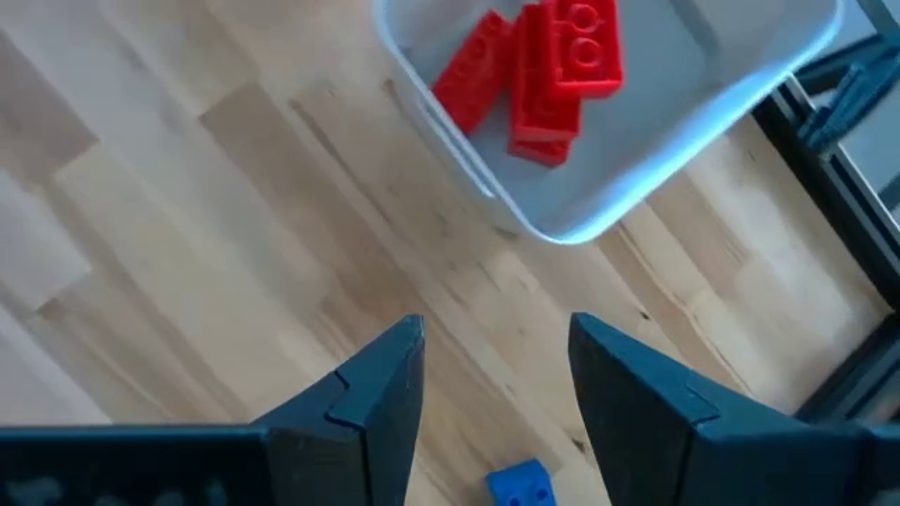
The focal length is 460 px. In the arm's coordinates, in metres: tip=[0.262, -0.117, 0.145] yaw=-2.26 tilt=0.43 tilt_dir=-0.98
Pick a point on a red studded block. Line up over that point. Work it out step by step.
Red studded block: at (585, 76)
Spot straight below the gripper: (442, 299)
Error right in the picture ≈ 0.060 m
Error up in the picture ≈ 0.106 m
Picture right, in the arm's axes = (cos(yaw), sin(yaw)) = (cos(-2.26), sin(-2.26)) = (-0.636, -0.772)
Picture up, in the arm's axes = (-sin(yaw), cos(yaw)) = (0.772, -0.636)
Move = error right × picture right + error up × picture up = 0.060 × (-0.636, -0.772) + 0.106 × (0.772, -0.636) = (0.044, -0.114) m
Goal = tip + move = (0.262, -0.117) + (0.044, -0.114) = (0.306, -0.231) m
Length of the move = √(0.044² + (-0.114)²) = 0.122 m
Lined up before moving (within 0.02 m)? 0.122 ≥ 0.02, so no
